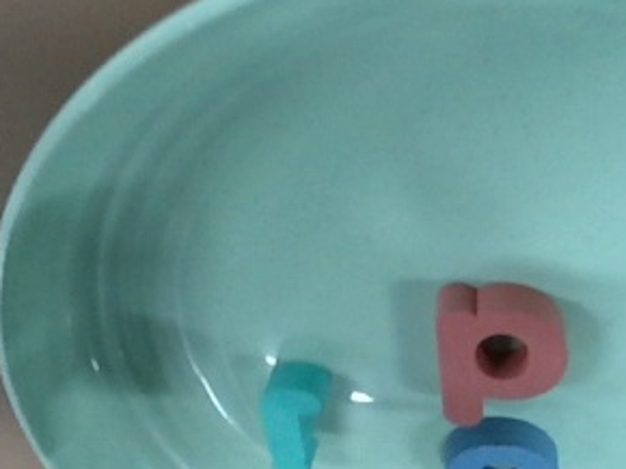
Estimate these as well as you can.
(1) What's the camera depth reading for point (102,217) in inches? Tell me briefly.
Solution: Somewhere near 6.0 inches.
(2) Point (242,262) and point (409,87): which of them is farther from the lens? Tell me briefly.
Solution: Point (242,262), I'd say.
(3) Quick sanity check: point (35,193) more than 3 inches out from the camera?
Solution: yes
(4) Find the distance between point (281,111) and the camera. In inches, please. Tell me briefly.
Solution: Somewhere near 5.5 inches.
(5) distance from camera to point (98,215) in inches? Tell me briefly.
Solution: It's 6.0 inches away.
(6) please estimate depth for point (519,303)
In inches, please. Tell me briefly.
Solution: 6.1 inches from the camera.
